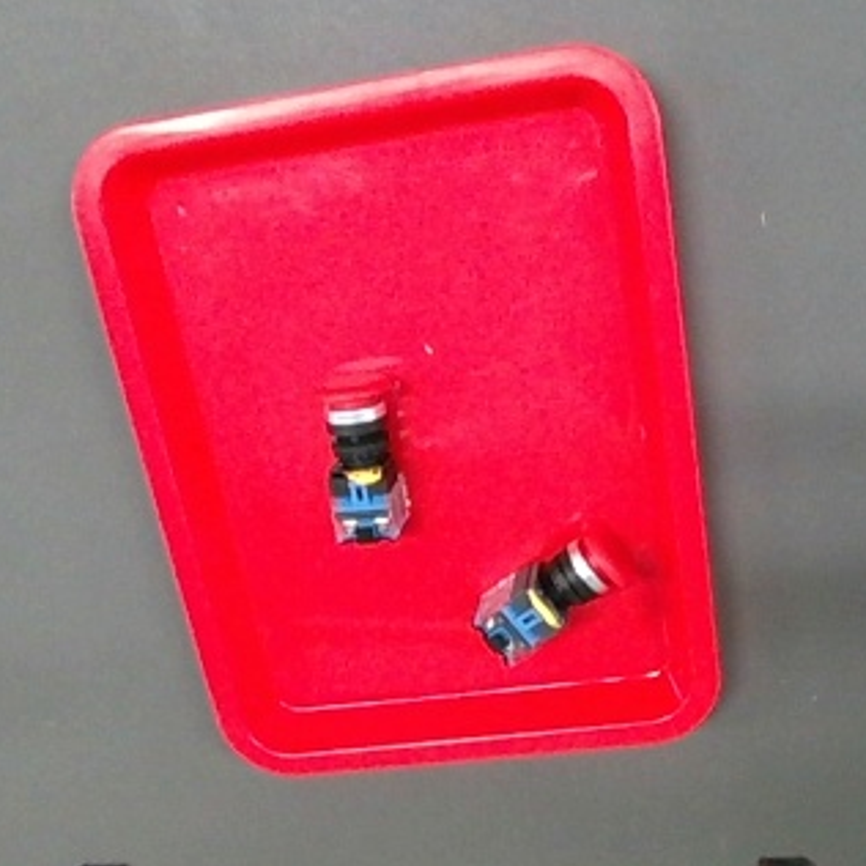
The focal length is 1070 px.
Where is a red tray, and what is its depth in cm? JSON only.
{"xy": [459, 223], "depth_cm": 49.2}
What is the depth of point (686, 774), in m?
0.58
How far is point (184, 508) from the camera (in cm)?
53.5
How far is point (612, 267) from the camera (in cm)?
49.3
